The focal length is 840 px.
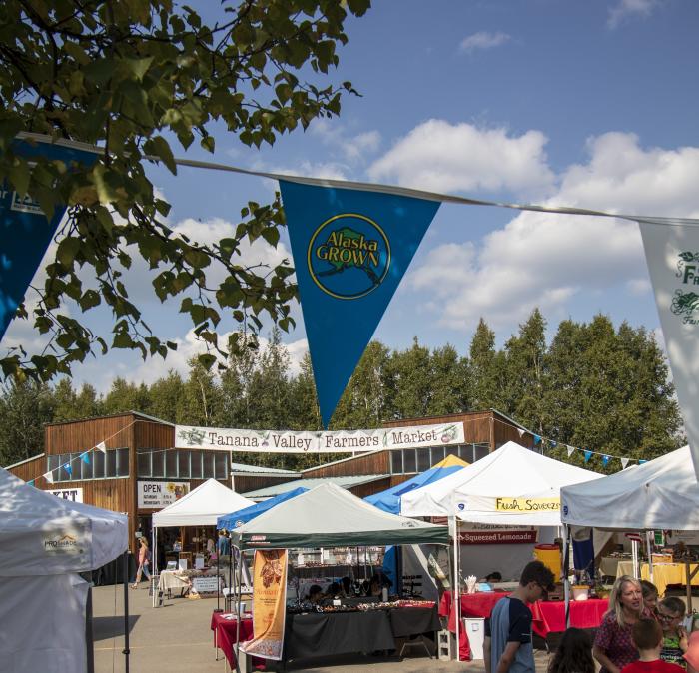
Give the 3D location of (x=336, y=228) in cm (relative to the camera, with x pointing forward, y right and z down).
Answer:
(430, -7, -55)

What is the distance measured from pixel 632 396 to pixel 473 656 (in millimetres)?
38200

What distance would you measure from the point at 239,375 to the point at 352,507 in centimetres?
4221

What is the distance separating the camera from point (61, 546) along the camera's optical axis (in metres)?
6.62

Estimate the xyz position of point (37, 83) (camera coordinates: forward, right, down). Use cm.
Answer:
(488, -181, -147)

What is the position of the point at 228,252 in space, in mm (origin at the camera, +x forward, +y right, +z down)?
(5211, -751, -522)

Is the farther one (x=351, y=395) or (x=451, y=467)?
(x=351, y=395)

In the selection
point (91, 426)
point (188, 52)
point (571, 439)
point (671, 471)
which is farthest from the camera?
point (571, 439)

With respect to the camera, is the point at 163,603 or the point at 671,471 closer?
the point at 671,471

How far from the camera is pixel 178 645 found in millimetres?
14508

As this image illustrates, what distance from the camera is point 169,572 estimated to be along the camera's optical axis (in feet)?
79.4

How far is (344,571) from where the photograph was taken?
22.1m

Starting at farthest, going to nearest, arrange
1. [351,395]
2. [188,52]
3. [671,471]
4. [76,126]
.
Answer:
1. [351,395]
2. [671,471]
3. [76,126]
4. [188,52]

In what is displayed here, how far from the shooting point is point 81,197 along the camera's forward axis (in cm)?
350

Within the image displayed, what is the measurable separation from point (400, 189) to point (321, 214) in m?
0.47

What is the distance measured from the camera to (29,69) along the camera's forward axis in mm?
4969

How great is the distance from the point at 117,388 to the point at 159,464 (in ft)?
135

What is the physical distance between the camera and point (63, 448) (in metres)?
36.2

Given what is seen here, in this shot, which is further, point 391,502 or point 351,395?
point 351,395

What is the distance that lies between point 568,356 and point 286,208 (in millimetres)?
48675

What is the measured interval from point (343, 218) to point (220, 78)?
5.56 feet

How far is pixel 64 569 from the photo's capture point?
664cm

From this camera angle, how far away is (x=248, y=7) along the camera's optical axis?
530 centimetres
